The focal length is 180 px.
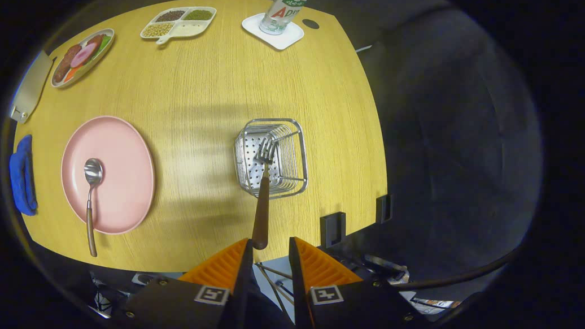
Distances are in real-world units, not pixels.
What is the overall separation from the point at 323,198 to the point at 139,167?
342 mm

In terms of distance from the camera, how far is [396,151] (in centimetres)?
73.6

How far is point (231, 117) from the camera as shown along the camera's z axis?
29.6 cm

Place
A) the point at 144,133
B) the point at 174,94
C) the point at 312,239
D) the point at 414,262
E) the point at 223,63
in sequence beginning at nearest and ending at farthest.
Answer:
the point at 144,133, the point at 174,94, the point at 223,63, the point at 312,239, the point at 414,262

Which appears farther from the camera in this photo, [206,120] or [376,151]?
[376,151]

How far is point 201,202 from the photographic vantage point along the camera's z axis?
0.264m

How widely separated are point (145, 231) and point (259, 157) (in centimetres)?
24.6

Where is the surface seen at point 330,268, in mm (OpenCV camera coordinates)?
(24, 70, 93)

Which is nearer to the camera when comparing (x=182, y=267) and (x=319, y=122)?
(x=182, y=267)

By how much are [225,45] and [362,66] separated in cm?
40.0

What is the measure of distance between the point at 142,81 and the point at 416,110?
84.2 cm

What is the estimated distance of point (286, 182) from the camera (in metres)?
0.310

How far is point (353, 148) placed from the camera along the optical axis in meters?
0.415

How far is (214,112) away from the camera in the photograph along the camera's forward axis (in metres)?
0.283

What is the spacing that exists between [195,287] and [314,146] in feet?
1.104

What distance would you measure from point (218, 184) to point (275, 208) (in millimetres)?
111

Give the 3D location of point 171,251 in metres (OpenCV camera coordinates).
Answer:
(-0.200, 0.170, 0.231)

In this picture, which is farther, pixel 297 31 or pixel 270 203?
pixel 297 31

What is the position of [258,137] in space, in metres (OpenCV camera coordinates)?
(-0.057, -0.052, 0.305)

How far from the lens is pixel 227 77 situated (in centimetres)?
29.5

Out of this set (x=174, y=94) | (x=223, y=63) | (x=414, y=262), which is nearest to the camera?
(x=174, y=94)

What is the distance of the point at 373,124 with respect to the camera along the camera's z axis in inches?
18.03

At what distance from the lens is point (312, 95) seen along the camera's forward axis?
1.225ft
